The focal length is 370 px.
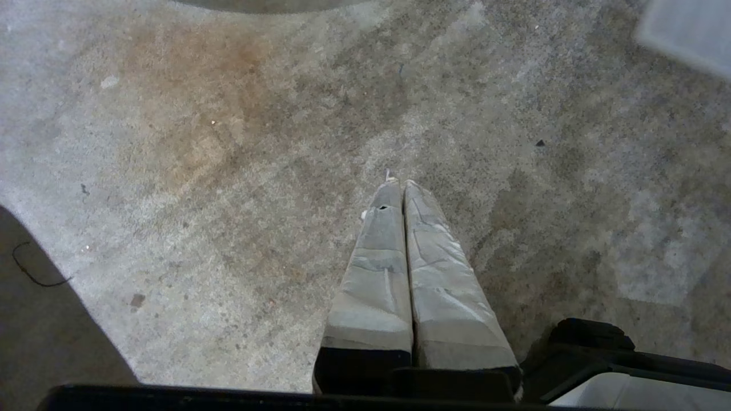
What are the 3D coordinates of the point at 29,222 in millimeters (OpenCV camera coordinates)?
(-514, 15, 562)

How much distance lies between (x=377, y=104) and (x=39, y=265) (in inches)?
22.57

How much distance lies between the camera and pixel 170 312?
0.565 m

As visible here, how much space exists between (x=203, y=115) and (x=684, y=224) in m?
0.782

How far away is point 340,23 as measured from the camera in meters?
0.580

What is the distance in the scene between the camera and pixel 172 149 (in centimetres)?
56.9

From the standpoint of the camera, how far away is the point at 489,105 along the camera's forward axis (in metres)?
0.584

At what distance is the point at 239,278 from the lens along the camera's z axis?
569mm

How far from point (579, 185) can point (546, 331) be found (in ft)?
0.782

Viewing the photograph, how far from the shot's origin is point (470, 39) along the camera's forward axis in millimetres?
585

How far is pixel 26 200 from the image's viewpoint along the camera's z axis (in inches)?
22.14

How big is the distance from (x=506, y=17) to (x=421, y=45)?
146mm

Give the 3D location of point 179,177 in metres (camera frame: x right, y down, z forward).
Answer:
(-0.287, -0.055, 0.569)

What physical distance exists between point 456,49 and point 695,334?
23.41 inches

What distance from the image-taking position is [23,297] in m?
0.559

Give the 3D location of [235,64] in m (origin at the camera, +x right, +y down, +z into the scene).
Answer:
(-0.204, -0.232, 0.575)

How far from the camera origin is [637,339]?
1.915 ft

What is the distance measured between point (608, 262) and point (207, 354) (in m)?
0.644
